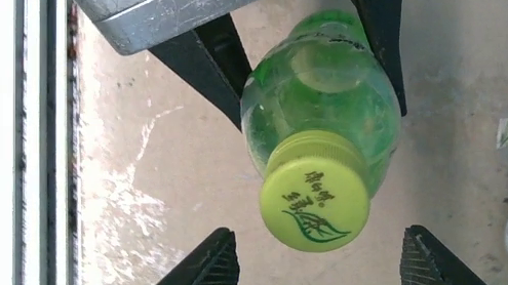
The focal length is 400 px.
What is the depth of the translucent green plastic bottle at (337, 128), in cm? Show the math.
Real size ≈ 5.7 cm
Opposite edges: (249, 148), (400, 114)
Size in pixels = √((400 − 249)² + (148 − 114)²) = 155 px
Distance = focal length × real size ÷ size in pixels = 400 × 5.7 ÷ 155 = 14.7 cm
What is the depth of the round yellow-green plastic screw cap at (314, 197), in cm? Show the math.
Real size ≈ 3.2 cm
Opposite edges: (314, 130), (314, 251)
Size in pixels = 251 − 130 = 121 px
Distance = focal length × real size ÷ size in pixels = 400 × 3.2 ÷ 121 = 10.6 cm
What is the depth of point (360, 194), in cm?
10.1
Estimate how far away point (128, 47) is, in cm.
8.3
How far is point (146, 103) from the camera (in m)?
0.324
